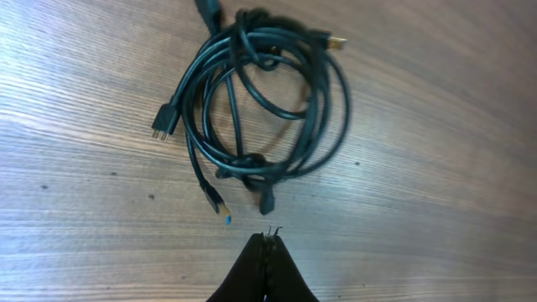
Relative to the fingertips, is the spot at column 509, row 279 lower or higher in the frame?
lower

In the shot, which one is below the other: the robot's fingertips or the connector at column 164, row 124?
the robot's fingertips

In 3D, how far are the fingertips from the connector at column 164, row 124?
136mm

